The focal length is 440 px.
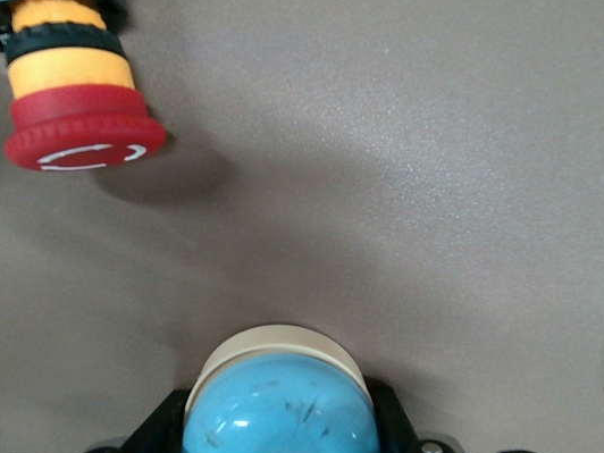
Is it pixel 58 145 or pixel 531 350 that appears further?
pixel 531 350

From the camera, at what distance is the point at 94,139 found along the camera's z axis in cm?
10.4

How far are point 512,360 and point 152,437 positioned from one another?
116 mm

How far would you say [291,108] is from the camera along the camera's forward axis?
0.441ft

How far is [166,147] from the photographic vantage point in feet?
0.446

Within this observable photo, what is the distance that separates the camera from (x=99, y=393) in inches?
5.73

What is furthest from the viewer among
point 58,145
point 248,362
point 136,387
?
point 136,387

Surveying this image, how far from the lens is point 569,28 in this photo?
132 millimetres

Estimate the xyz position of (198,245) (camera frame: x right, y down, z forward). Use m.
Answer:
(-0.033, 0.006, 0.140)

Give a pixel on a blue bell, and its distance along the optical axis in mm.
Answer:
(279, 441), 110 mm

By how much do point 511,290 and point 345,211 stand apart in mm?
61

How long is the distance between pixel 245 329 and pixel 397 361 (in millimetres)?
52

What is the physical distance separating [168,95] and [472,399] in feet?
0.458

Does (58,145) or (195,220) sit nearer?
(58,145)

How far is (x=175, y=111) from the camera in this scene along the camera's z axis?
5.29 inches

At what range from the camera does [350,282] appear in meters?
0.141

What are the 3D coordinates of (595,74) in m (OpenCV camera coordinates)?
(0.090, -0.047, 0.133)

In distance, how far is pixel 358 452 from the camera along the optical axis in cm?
11.7
